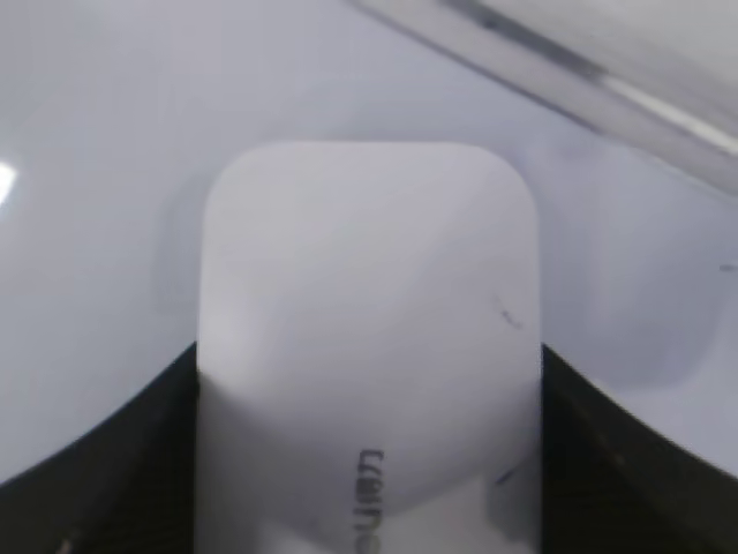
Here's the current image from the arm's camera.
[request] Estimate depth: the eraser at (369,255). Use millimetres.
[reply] 99 mm.
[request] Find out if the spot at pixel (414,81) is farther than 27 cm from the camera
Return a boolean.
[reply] False
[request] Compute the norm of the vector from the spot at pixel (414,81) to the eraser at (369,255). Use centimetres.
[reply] 5.1 cm.
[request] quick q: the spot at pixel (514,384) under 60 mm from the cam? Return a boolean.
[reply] False
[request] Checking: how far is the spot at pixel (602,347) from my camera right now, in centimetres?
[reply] 13.7 cm.
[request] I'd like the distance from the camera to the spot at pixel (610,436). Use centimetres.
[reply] 7.9 cm.
